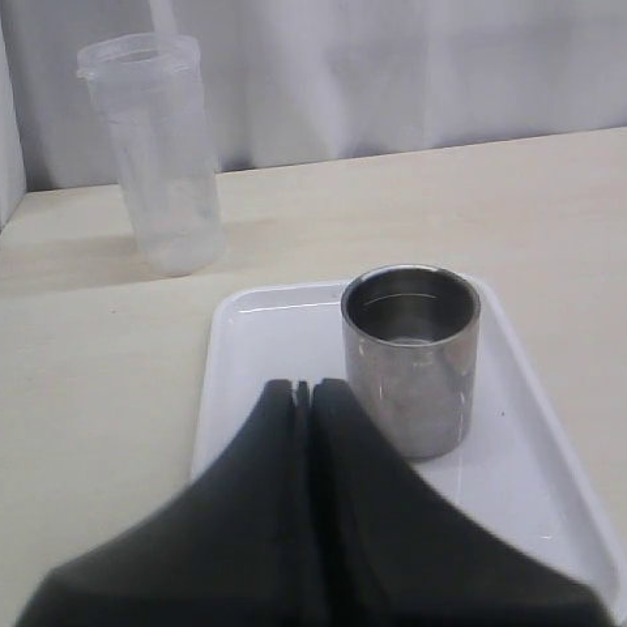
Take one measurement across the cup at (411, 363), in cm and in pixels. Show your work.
Physical size ≈ 6.4 cm
Edges: (346, 363), (474, 363)
Apparent size = 474 - 346 = 128 px
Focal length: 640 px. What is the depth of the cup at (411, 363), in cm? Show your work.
Distance = focal length * physical size / apparent size = 640 * 6.4 / 128 = 32.0 cm
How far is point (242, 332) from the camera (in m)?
0.440
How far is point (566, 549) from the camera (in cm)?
28.8
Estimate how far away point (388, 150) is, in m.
0.687
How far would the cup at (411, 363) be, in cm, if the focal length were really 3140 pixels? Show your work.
Distance = focal length * physical size / apparent size = 3140 * 6.4 / 128 = 157.0 cm
